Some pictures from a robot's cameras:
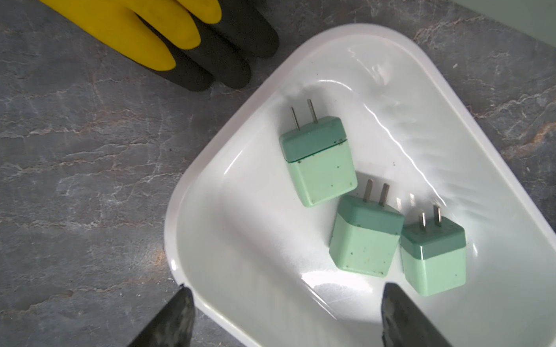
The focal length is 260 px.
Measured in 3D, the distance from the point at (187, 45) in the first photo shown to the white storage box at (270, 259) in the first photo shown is 15 centimeters.
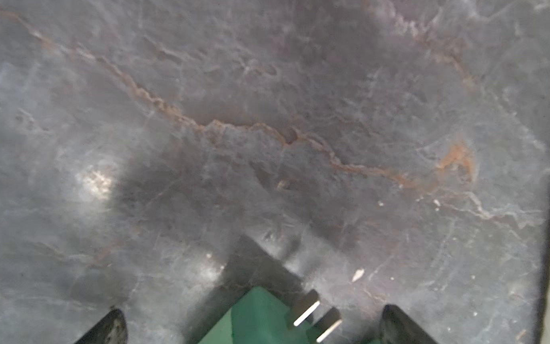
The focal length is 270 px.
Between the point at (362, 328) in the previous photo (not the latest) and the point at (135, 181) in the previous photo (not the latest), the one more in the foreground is the point at (135, 181) in the previous photo (not the latest).
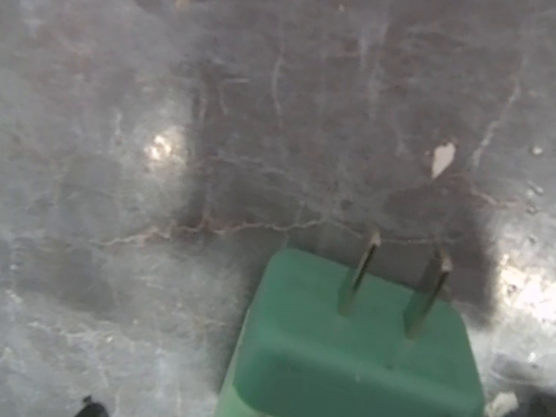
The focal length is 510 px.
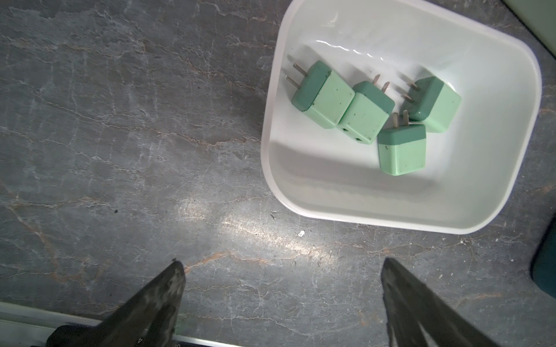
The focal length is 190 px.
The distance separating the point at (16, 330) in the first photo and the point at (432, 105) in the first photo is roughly 31 centimeters.
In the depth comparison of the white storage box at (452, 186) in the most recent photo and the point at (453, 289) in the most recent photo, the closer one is the white storage box at (452, 186) in the most recent photo.
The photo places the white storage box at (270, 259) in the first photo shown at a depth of 20 centimeters.
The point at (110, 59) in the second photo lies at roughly 8 centimeters from the camera.
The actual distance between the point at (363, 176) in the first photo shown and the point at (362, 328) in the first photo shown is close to 12 centimeters.
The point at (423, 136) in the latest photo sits 20 centimeters from the camera.
